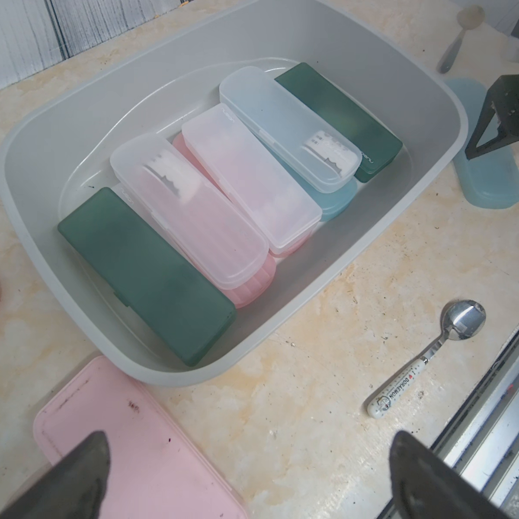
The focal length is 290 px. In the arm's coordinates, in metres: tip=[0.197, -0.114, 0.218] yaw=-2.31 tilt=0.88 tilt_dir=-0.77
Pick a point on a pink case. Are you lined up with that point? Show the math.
Pink case: at (163, 482)
Spot straight below the gripper: (232, 417)
Error right in the image ≈ -0.059 m
Error up in the image ≈ -0.045 m
Image right, in the arm's axes = (cos(yaw), sin(yaw)) = (cos(-2.31), sin(-2.31)) = (-0.674, -0.739)
Image up, in the arm's axes = (-sin(yaw), cos(yaw)) = (0.739, -0.674)
Move = error right × image right + error up × image up = -0.059 × (-0.674, -0.739) + (-0.045) × (0.739, -0.674) = (0.007, 0.074) m
Target = tip + move = (0.197, -0.114) + (0.007, 0.074) = (0.204, -0.040) m
Length of the move = √(0.007² + 0.074²) = 0.074 m
Lined up (within 0.02 m)? 0.074 ≥ 0.02, so no
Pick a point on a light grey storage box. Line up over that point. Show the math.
Light grey storage box: at (151, 92)
Spot straight below the gripper: (232, 417)
Error right in the image ≈ -0.103 m
Error up in the image ≈ 0.350 m
Image right, in the arm's axes = (cos(yaw), sin(yaw)) = (cos(-2.31), sin(-2.31)) = (-0.674, -0.739)
Image up, in the arm's axes = (-sin(yaw), cos(yaw)) = (0.739, -0.674)
Move = error right × image right + error up × image up = -0.103 × (-0.674, -0.739) + 0.350 × (0.739, -0.674) = (0.328, -0.160) m
Target = tip + move = (0.197, -0.114) + (0.328, -0.160) = (0.525, -0.274) m
Length of the move = √(0.328² + (-0.160)²) = 0.365 m
Already lined up (within 0.02 m)? 0.365 ≥ 0.02, so no
